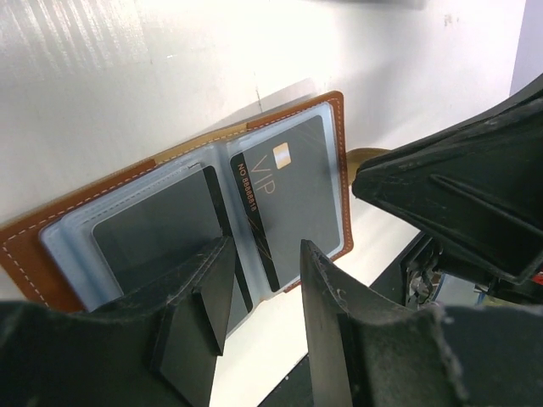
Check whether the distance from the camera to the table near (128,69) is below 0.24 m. yes
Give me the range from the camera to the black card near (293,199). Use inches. Roughly 6.7 in.
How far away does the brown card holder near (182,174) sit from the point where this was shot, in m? Approximately 0.130 m.
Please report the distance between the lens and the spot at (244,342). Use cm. The depth is 19.8 cm.
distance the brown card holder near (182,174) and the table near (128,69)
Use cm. Best guess: 4.1 cm.
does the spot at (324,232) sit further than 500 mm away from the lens no
